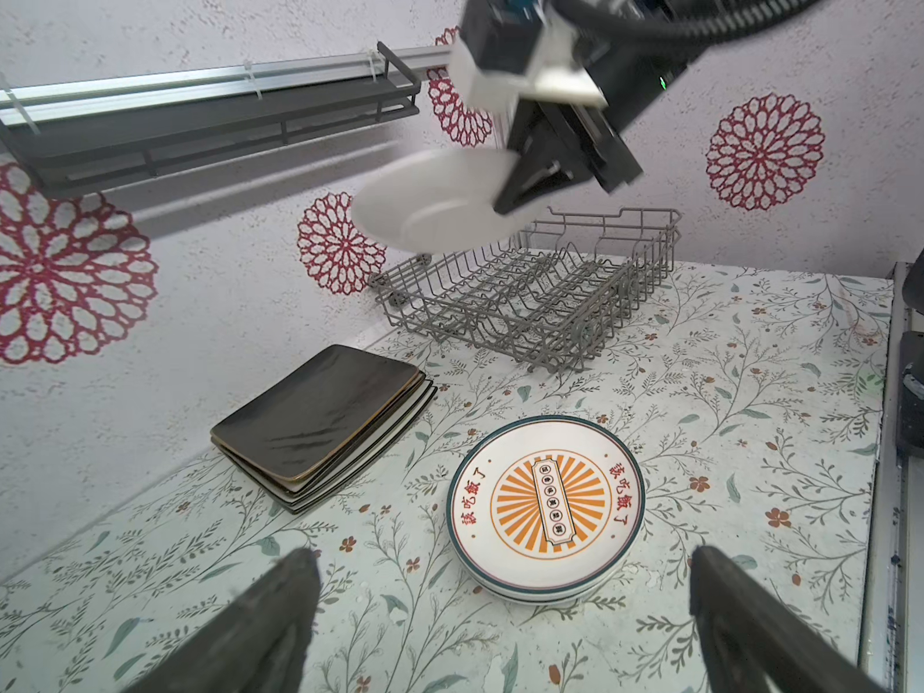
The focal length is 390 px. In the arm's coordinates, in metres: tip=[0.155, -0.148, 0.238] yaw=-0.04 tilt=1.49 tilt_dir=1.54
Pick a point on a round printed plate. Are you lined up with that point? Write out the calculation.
Round printed plate: at (544, 512)
Where the gripper would land if lowered vertically: below the picture
Gap right in the picture ≈ -0.006 m
Gap up in the picture ≈ 0.180 m
Picture right, in the arm's axes = (cos(yaw), sin(yaw)) = (cos(-0.04), sin(-0.04)) = (0.999, -0.040)
Picture up, in the arm's axes = (-sin(yaw), cos(yaw)) = (0.040, 0.999)
Move = gap right × picture right + gap up × picture up = -0.006 × (0.999, -0.040) + 0.180 × (0.040, 0.999) = (0.001, 0.180) m
Target = tip + move = (0.155, -0.148) + (0.001, 0.180) = (0.156, 0.032) m
Distance to move = √(0.001² + 0.180²) = 0.180 m
Lined up (within 0.02 m)? 0.180 ≥ 0.02, so no
